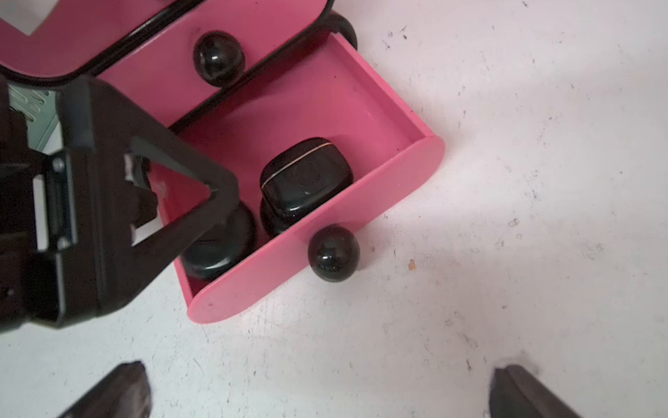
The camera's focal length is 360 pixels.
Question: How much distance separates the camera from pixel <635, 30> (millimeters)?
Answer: 251 mm.

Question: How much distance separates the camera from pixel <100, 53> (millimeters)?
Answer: 187 mm.

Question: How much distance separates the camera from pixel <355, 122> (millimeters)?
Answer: 273 mm.

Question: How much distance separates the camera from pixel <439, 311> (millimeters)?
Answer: 206 mm.

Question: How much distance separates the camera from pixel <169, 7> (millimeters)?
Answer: 189 mm.

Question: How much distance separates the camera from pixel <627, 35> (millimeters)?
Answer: 251 mm.

